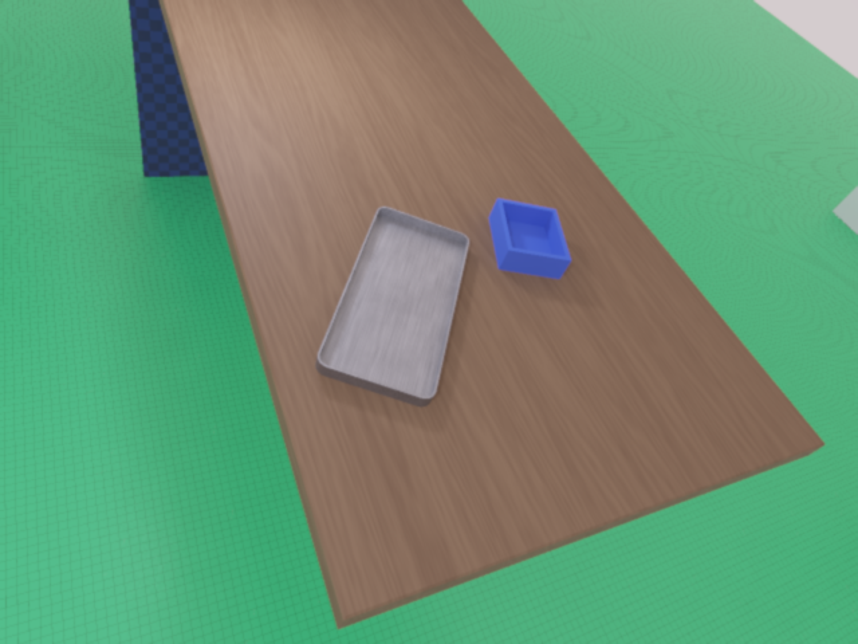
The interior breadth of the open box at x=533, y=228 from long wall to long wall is 6.9 cm.
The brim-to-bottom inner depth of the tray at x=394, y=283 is 1.3 cm.
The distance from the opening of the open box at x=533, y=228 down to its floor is 2.7 cm.
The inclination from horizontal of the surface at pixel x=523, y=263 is 90 degrees.
